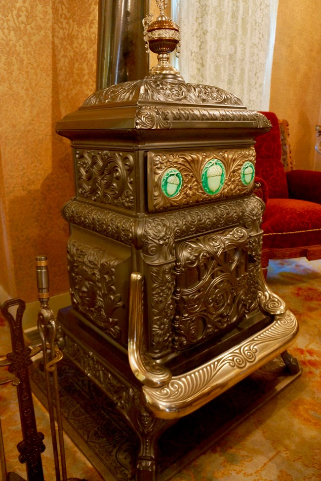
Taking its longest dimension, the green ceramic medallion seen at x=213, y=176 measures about ten centimetres.
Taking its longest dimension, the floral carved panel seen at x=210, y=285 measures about thirty-six centimetres.
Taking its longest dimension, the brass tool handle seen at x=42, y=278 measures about ten centimetres.
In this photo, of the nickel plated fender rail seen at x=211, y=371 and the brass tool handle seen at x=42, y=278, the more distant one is the nickel plated fender rail.
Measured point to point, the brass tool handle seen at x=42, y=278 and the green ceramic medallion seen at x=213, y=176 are sixty-one centimetres apart.
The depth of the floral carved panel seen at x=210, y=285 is one hundred forty-seven centimetres.
